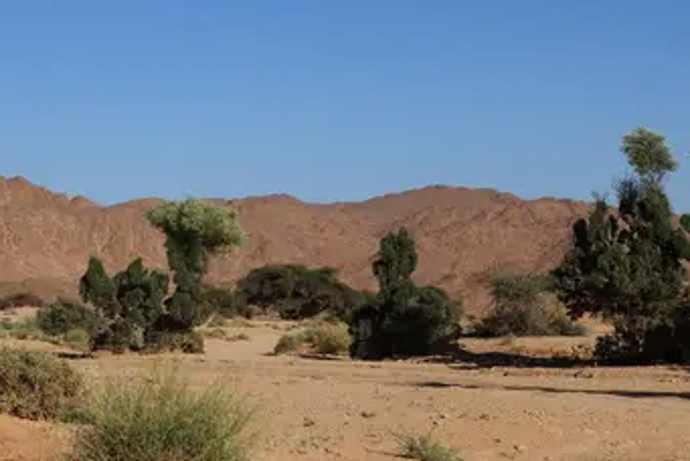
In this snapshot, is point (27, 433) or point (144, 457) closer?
point (144, 457)

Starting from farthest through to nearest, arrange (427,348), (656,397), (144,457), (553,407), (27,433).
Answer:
(427,348) → (656,397) → (553,407) → (27,433) → (144,457)

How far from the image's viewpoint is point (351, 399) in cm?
2057

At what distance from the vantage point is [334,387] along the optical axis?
2362cm

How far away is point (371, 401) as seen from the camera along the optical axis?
20245 mm

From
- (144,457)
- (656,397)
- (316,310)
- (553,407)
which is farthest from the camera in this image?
(316,310)

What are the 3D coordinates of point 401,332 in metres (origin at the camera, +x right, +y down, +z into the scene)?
(1.60, 2.90, 35.86)

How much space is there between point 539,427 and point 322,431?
9.48 ft

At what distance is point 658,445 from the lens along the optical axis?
15966 millimetres

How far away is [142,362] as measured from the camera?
90.3 ft

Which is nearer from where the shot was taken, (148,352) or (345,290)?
(148,352)

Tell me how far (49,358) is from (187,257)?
71.2 ft

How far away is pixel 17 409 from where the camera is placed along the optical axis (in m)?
15.9

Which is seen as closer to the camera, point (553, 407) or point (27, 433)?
point (27, 433)

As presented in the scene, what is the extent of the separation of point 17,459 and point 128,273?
21311 millimetres

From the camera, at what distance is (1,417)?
1517 cm

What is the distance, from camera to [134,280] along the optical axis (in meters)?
34.4

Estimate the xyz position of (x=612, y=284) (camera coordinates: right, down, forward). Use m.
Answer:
(6.65, 1.32, 31.69)

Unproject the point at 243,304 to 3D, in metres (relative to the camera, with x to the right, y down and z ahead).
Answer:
(-5.54, 4.04, 68.34)

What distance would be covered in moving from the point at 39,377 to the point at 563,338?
31971 mm

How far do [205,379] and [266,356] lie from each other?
12999 millimetres

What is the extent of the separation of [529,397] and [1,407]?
960cm

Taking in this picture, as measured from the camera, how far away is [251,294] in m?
71.2
